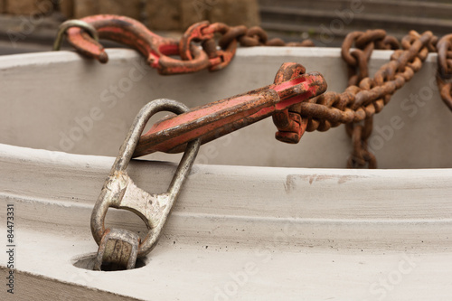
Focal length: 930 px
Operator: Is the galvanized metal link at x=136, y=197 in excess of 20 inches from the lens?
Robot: yes
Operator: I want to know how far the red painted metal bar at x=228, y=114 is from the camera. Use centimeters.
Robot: ~98.2 centimeters
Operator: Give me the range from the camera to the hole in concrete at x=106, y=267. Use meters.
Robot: ~0.960 meters
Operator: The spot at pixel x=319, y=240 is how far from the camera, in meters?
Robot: ~0.984 meters
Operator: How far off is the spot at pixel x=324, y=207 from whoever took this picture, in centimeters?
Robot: ~98.1 centimeters
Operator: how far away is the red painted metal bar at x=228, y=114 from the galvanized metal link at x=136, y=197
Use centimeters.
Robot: ~12.9 centimeters
